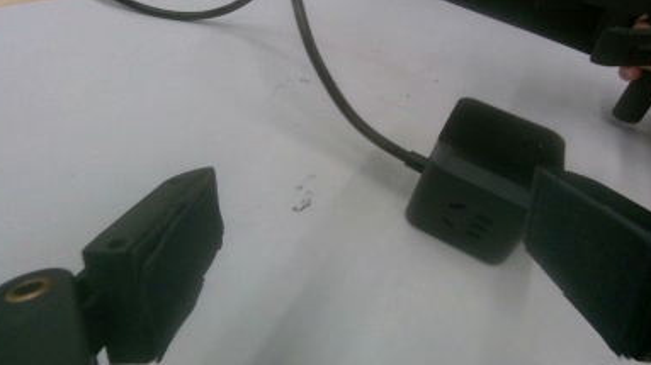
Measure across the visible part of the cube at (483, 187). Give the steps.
Physical span ≈ 7.7 cm
Opposite edges: (454, 245), (518, 118)
Span in pixels = √((518 - 454)² + (245 - 118)²) = 142 px
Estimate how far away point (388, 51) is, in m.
0.367
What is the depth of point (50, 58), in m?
0.261
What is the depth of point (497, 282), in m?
0.192
